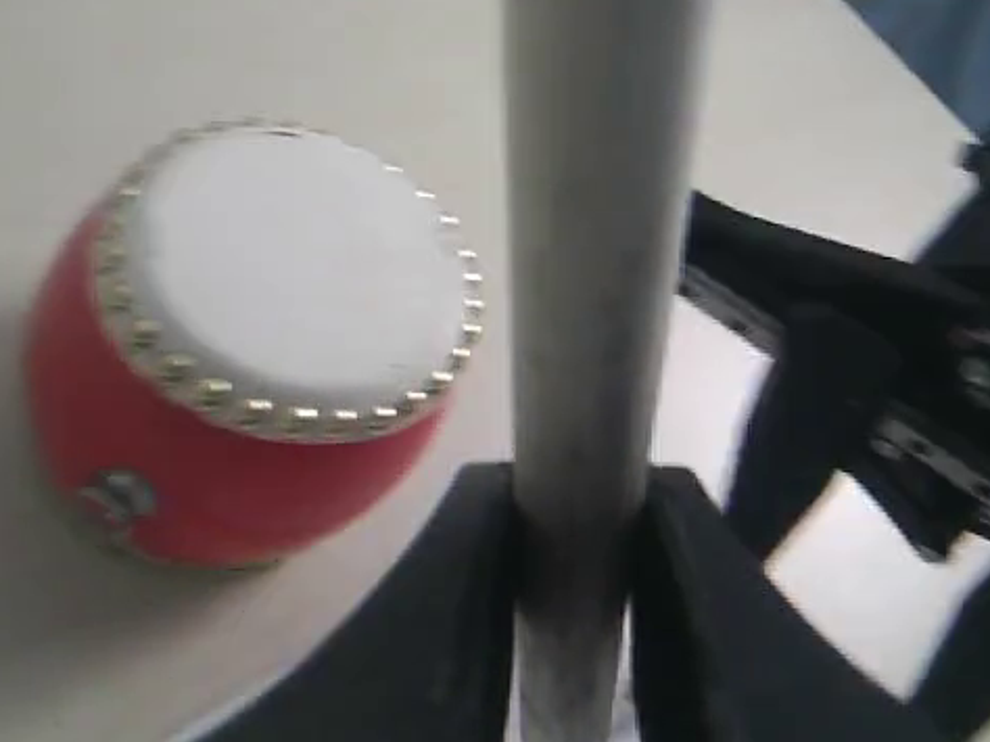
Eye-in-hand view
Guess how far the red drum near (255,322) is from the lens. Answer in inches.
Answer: 12.0 inches
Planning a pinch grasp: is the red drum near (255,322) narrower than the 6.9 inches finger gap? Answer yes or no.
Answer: yes
